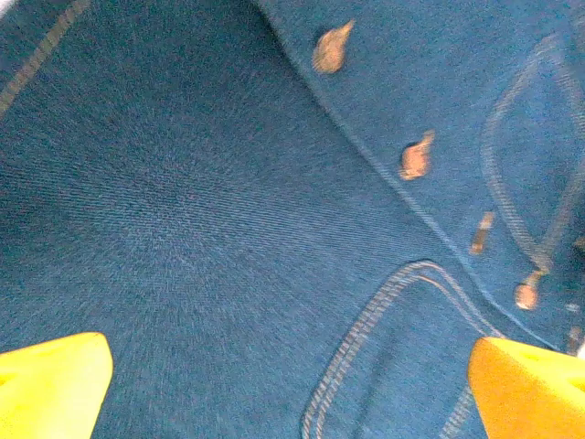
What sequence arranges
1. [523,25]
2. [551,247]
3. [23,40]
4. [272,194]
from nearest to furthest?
1. [23,40]
2. [272,194]
3. [523,25]
4. [551,247]

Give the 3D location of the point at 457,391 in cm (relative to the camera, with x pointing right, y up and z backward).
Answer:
(11.9, -11.8, -24.8)

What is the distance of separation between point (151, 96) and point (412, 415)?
0.769ft

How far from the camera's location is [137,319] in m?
0.140

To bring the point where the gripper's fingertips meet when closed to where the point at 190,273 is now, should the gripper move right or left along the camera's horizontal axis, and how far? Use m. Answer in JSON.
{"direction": "left", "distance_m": 0.041}

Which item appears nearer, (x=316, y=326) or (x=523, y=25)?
(x=316, y=326)

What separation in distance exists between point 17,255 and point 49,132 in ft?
0.141

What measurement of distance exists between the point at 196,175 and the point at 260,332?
0.078m

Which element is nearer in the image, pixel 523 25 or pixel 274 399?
pixel 274 399

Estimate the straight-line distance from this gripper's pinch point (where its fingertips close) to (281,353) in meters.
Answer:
0.086

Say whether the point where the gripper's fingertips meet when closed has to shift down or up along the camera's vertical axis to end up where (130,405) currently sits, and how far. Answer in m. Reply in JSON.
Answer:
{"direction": "down", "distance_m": 0.039}

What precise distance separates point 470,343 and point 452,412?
4.9 centimetres

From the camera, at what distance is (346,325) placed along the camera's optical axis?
0.634 ft

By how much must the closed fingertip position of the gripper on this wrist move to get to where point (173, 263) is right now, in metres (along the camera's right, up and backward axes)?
(-0.047, 0.018, -0.051)

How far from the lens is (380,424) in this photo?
0.702ft

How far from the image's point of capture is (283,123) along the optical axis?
0.535 feet

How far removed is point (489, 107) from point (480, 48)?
3.8 cm

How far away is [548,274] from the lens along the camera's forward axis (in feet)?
0.964

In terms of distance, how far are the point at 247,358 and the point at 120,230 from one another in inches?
3.19

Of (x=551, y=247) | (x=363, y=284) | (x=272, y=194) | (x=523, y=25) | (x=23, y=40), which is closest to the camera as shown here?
(x=23, y=40)

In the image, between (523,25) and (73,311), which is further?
(523,25)

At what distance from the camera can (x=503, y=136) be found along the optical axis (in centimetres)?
24.6

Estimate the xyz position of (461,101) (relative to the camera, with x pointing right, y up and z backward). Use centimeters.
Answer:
(10.8, 7.5, -22.1)

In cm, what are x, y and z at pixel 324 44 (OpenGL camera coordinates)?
(1.8, 8.4, -16.9)

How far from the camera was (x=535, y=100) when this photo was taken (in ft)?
0.856

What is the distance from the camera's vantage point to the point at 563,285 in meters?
0.304

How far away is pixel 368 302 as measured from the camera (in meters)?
0.199
